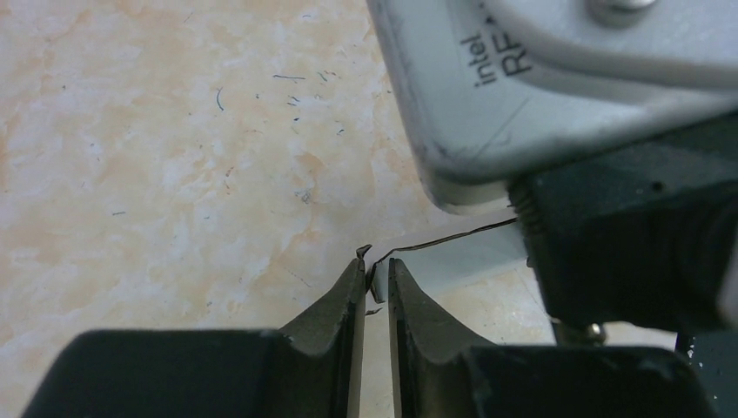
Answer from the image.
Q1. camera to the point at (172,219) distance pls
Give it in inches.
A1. The depth is 9.5 inches.

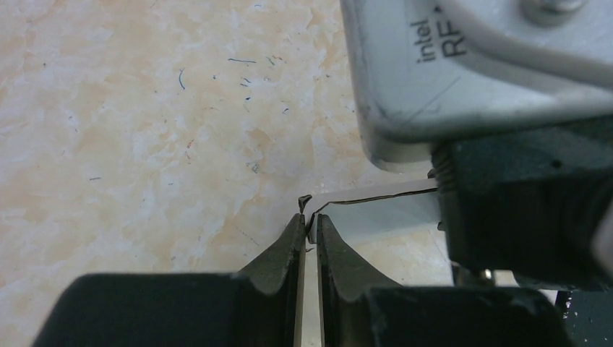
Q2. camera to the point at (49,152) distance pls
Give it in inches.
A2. The depth is 9.2 inches.

